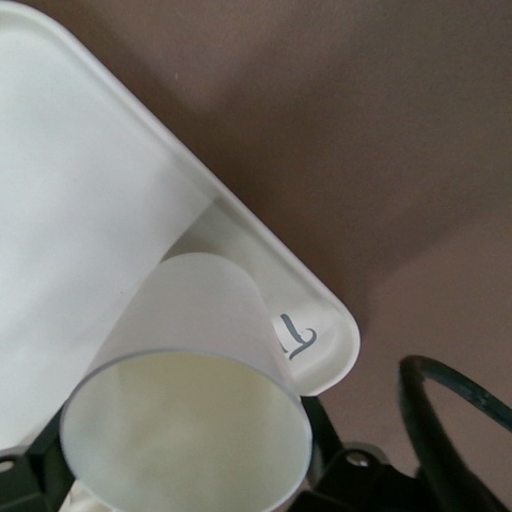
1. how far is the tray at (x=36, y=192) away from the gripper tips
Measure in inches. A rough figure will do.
4
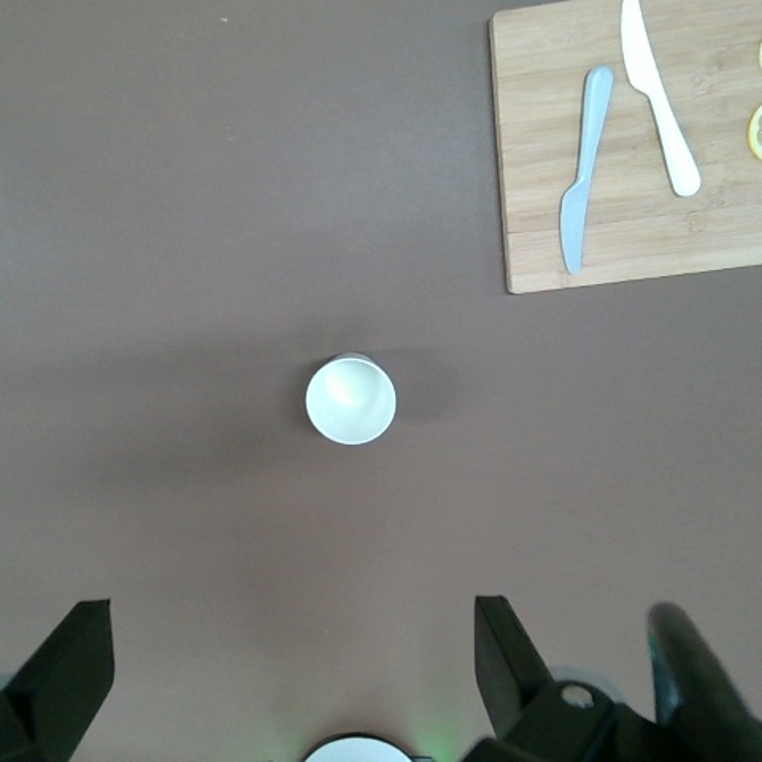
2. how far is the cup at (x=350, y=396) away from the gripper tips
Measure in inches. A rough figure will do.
16
